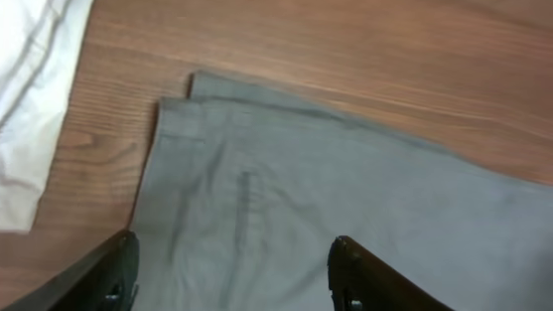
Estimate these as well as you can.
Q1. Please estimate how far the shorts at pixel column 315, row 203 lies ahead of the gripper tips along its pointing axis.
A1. about 20.4 centimetres

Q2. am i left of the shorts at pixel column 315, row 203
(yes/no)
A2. yes

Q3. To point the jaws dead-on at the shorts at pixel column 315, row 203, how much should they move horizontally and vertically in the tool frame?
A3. 8.3 centimetres to the right, 14.5 centimetres down

